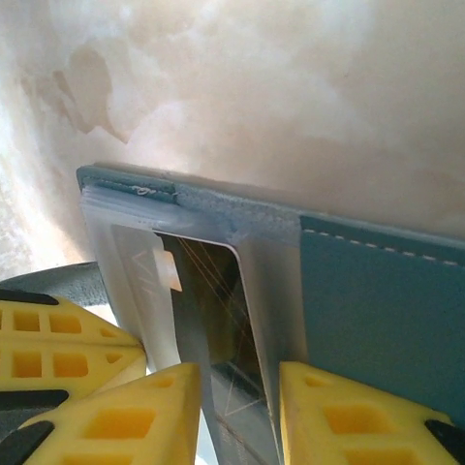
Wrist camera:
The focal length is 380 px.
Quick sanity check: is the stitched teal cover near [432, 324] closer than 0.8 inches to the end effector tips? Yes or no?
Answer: no
